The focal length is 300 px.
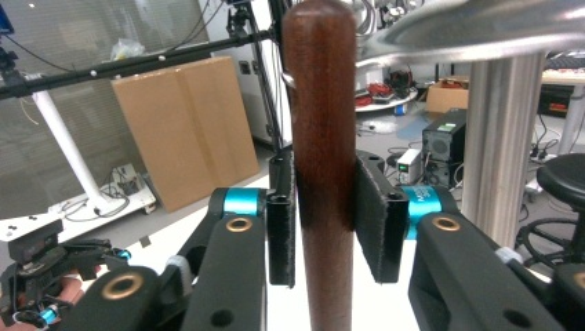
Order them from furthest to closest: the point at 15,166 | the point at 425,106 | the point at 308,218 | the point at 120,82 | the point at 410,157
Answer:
the point at 425,106 > the point at 15,166 > the point at 410,157 > the point at 120,82 > the point at 308,218

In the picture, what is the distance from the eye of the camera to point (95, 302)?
0.159ft

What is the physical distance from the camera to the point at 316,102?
3.19 inches

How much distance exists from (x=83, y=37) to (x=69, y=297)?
7.946ft

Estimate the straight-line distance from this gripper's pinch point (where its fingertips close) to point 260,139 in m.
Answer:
2.605

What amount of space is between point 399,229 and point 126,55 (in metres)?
2.352

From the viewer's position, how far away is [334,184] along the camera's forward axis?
0.295 ft

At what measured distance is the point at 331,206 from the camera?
0.303 feet

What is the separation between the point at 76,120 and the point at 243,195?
2670 millimetres

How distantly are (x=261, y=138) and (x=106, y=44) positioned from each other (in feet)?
4.524

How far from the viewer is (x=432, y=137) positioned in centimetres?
165.7

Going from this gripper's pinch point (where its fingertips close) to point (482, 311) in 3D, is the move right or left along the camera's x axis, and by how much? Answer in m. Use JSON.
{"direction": "right", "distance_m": 0.020}

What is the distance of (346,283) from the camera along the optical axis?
11.3 cm

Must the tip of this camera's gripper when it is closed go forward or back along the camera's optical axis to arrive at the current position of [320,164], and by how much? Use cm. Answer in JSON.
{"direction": "back", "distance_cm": 2.5}

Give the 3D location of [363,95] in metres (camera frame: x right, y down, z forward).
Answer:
(0.731, -0.710, 3.074)

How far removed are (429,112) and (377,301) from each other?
8.494ft

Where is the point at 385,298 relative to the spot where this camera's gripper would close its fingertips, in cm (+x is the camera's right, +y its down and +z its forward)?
(13.1, 19.4, 33.6)

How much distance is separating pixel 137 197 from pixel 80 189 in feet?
2.092

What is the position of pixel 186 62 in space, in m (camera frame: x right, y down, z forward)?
(-0.705, -0.685, 2.001)

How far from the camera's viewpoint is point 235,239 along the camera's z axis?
0.062 metres

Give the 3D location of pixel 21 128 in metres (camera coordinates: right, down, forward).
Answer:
(-1.922, -0.256, 2.113)

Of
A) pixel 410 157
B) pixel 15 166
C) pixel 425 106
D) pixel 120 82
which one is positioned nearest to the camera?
pixel 120 82

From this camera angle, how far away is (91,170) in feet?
7.657

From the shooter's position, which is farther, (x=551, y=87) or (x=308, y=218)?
(x=551, y=87)

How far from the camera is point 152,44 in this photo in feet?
7.954

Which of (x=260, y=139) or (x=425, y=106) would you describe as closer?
(x=260, y=139)
